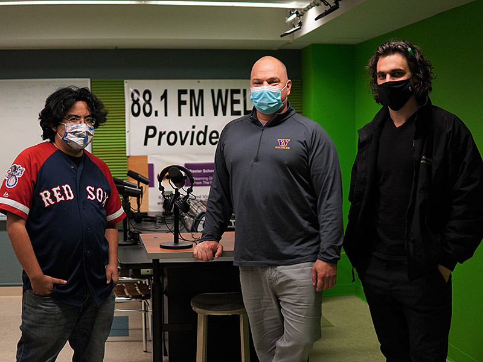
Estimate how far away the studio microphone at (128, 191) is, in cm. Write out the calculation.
Edges: (116, 188), (142, 192)
True span across the line of sight: about 18.7 cm
Span in the image = sqrt((142 - 116)^2 + (192 - 188)^2) = 26 px
Focal length: about 550 px
Depth = focal length * true span / span in the image = 550 * 18.7 / 26 = 395.6 cm
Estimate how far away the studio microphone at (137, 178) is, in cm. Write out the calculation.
Edges: (127, 172), (149, 183)
True span across the line of sight: about 22.3 cm
Span in the image = sqrt((149 - 127)^2 + (183 - 172)^2) = 25 px
Depth = focal length * true span / span in the image = 550 * 22.3 / 25 = 490.6 cm
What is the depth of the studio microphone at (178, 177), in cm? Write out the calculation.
Edges: (169, 168), (184, 185)
True span across the line of sight: about 12.1 cm
Span in the image = sqrt((184 - 169)^2 + (185 - 168)^2) = 23 px
Depth = focal length * true span / span in the image = 550 * 12.1 / 23 = 289.3 cm
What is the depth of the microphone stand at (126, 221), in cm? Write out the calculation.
Edges: (127, 195), (124, 246)
True span across the line of sight: about 36.9 cm
Span in the image = sqrt((127 - 124)^2 + (246 - 195)^2) = 51 px
Depth = focal length * true span / span in the image = 550 * 36.9 / 51 = 397.9 cm
